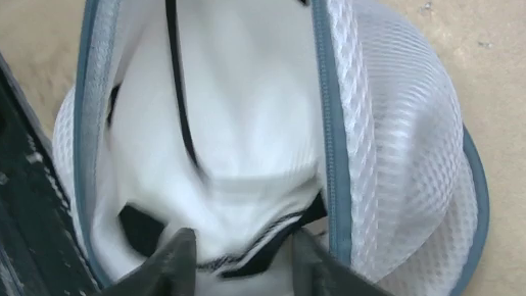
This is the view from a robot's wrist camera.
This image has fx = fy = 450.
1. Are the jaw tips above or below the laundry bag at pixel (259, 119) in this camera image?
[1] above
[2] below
2
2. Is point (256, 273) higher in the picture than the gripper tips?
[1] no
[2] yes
1
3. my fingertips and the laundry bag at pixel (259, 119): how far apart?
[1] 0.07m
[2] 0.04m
2
